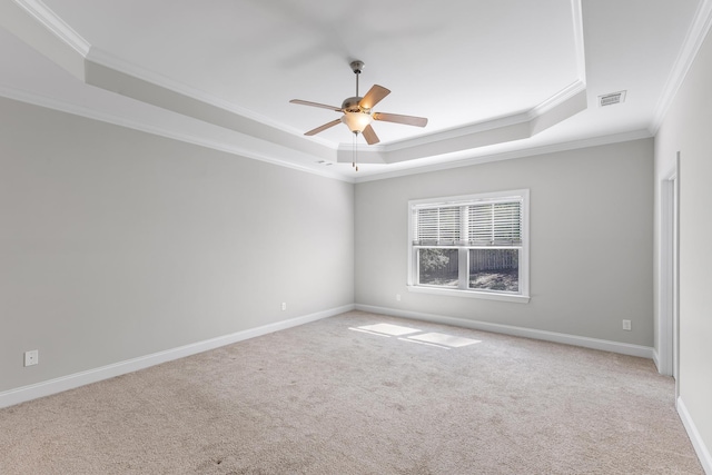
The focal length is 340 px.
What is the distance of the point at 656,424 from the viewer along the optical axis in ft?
8.06

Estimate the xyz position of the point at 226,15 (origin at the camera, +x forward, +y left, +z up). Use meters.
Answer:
(2.28, 0.88, 1.51)

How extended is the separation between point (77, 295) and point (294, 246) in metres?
2.78

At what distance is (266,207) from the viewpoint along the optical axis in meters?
4.93

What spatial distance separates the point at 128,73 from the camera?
2.95m

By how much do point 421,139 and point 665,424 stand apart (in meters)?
4.00

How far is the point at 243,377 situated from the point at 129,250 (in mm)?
1776

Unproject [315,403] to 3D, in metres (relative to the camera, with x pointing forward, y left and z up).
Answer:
(2.81, 0.34, -1.38)

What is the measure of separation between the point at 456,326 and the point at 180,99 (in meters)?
4.70

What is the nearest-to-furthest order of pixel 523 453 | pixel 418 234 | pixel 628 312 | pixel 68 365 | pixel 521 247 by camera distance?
pixel 523 453
pixel 68 365
pixel 628 312
pixel 521 247
pixel 418 234

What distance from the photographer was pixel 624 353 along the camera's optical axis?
3.96 meters

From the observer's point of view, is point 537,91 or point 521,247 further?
point 521,247

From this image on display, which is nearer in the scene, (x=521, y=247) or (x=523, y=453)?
(x=523, y=453)

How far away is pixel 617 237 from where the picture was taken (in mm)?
4016

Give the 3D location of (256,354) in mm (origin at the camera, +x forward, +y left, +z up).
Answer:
(4004, 1185, -1390)

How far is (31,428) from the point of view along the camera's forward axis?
2.43 meters

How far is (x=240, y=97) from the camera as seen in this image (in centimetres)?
354

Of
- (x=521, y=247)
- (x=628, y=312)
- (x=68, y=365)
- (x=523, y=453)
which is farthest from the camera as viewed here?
(x=521, y=247)

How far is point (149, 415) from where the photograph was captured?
261 centimetres

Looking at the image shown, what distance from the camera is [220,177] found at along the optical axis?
4371 mm

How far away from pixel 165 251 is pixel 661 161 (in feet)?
17.5

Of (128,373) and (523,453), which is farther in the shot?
(128,373)

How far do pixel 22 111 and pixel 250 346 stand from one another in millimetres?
3213
